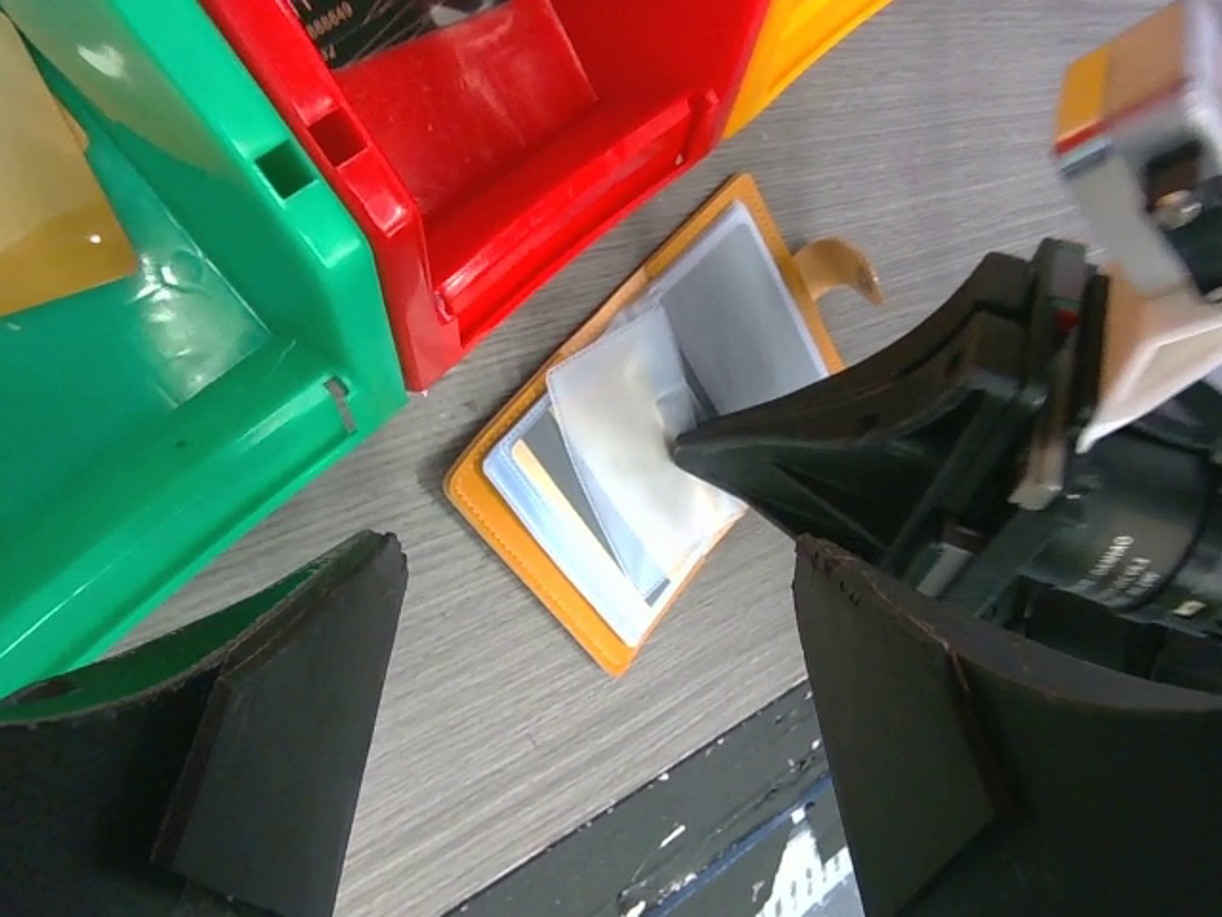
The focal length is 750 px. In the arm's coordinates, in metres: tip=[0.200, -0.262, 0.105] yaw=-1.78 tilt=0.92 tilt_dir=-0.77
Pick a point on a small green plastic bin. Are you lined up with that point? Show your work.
Small green plastic bin: pixel (176, 396)
Going straight down, the gripper lands at: (422, 490)
Offset right in the picture ~ -0.063 m
Offset up in the picture ~ 0.030 m
Picture right, in the arm's axes = (cos(yaw), sin(yaw)) = (cos(-1.78), sin(-1.78)) = (-0.208, -0.978)
Picture up, in the arm's axes = (-sin(yaw), cos(yaw)) = (0.978, -0.208)
Move = offset right * picture right + offset up * picture up = -0.063 * (-0.208, -0.978) + 0.030 * (0.978, -0.208) = (0.042, 0.055) m
Goal = tip + move = (0.200, -0.262) + (0.042, 0.055) = (0.242, -0.207) m
Length of the move = sqrt(0.042**2 + 0.055**2) = 0.069 m
Lined up (within 0.02 m)? 0.069 >= 0.02, so no
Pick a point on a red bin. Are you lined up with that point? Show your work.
Red bin: pixel (489, 142)
Going straight down, the gripper lands at: (422, 490)
Offset right in the picture ~ 0.020 m
Offset up in the picture ~ 0.099 m
Picture right, in the arm's axes = (cos(yaw), sin(yaw)) = (cos(-1.78), sin(-1.78)) = (-0.208, -0.978)
Picture up, in the arm's axes = (-sin(yaw), cos(yaw)) = (0.978, -0.208)
Move = offset right * picture right + offset up * picture up = 0.020 * (-0.208, -0.978) + 0.099 * (0.978, -0.208) = (0.093, -0.040) m
Goal = tip + move = (0.200, -0.262) + (0.093, -0.040) = (0.293, -0.302) m
Length of the move = sqrt(0.093**2 + (-0.040)**2) = 0.101 m
Lined up (within 0.02 m)? 0.101 >= 0.02, so no
